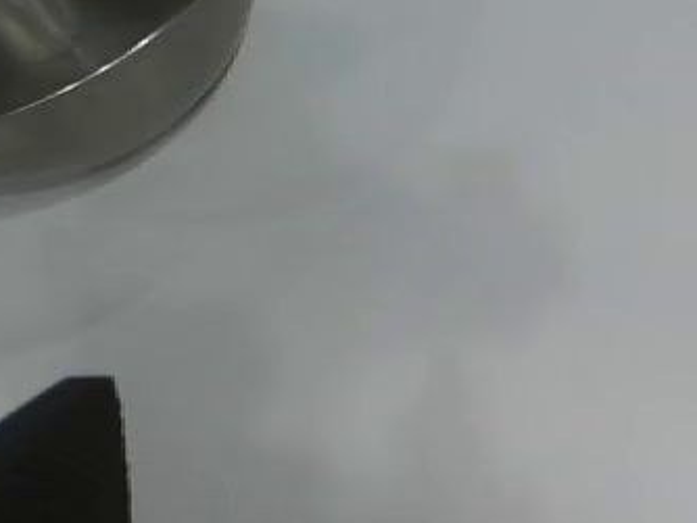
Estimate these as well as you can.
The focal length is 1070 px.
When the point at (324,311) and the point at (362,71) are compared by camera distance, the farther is the point at (362,71).
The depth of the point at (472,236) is 39.1 cm.
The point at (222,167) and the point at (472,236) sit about 10.3 cm from each other.
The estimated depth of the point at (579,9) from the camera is 44.6 cm.
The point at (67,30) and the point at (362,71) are 12.7 cm apart.
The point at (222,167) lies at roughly 42.2 cm from the camera.
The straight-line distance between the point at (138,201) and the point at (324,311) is 8.9 cm.
